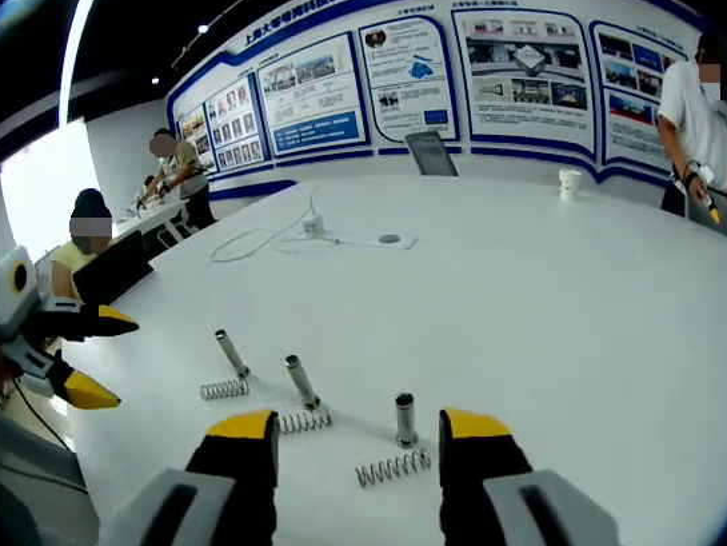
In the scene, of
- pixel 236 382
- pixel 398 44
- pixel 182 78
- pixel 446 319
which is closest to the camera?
pixel 236 382

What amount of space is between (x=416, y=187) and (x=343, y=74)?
6.015 ft

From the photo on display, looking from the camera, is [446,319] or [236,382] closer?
[236,382]

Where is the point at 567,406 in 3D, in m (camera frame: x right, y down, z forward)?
(0.175, 0.112, 0.171)

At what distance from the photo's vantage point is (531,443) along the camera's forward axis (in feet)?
0.508

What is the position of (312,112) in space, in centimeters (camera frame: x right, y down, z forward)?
(-46.9, -150.6, 229.6)

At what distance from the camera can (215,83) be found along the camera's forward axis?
2.568 meters

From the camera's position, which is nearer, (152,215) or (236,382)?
(236,382)

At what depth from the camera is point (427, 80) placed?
170.1cm

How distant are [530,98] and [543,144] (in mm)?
352

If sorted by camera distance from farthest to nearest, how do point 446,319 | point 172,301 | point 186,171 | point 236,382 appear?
1. point 186,171
2. point 172,301
3. point 446,319
4. point 236,382

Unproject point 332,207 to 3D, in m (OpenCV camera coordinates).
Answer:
(-0.086, -0.184, 0.771)

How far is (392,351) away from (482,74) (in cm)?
208.3

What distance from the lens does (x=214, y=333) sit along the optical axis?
335 millimetres

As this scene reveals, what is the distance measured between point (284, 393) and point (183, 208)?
2.564 m

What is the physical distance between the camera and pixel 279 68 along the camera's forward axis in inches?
84.74

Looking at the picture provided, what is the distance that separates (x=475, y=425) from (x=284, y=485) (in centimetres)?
16.3

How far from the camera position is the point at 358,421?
207 mm

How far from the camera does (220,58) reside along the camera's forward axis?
232.6 centimetres

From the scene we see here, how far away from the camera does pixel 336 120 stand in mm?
2248

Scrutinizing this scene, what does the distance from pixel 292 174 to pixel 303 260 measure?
8.599 ft

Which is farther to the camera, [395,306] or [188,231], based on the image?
[188,231]

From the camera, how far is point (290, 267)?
0.474 m
